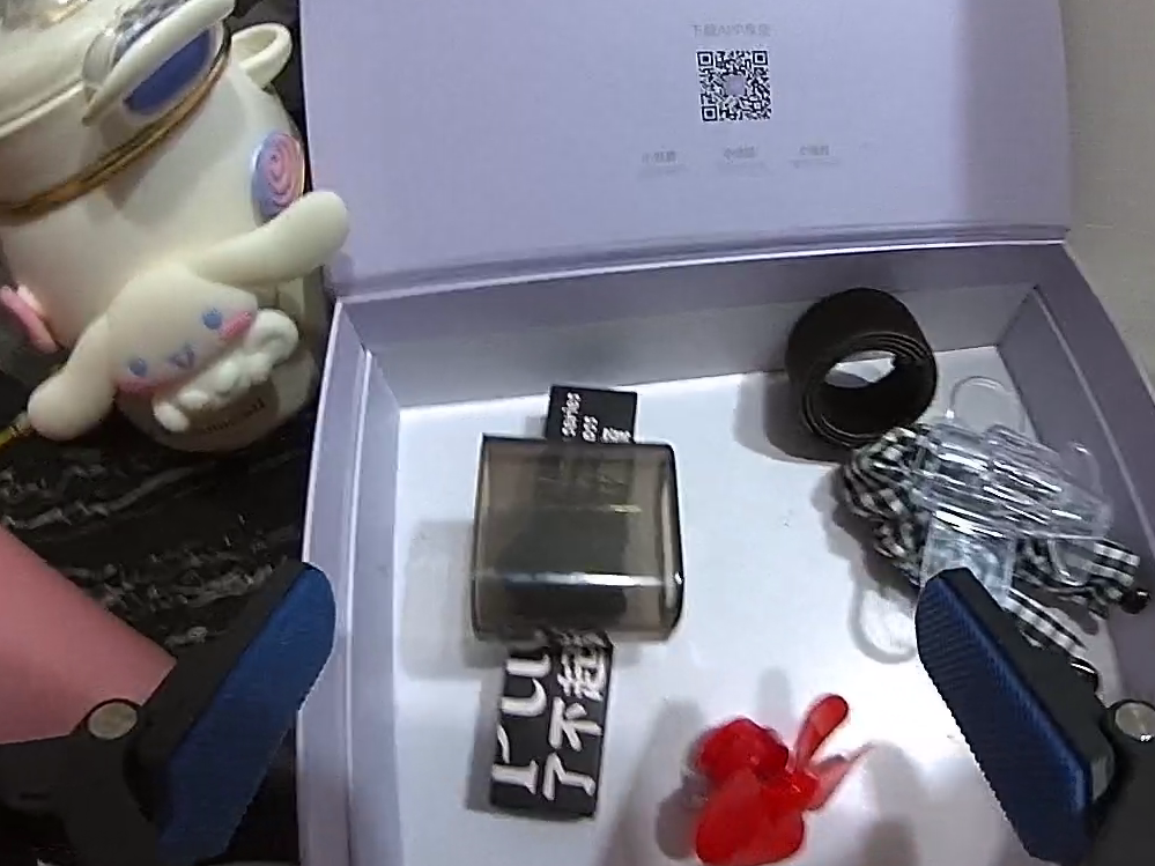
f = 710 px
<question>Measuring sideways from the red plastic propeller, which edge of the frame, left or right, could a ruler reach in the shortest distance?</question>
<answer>right</answer>
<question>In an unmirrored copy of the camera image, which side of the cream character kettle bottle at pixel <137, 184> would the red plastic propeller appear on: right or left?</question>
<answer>right</answer>
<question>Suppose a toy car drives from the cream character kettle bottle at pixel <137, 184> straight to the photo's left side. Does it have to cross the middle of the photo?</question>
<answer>no</answer>
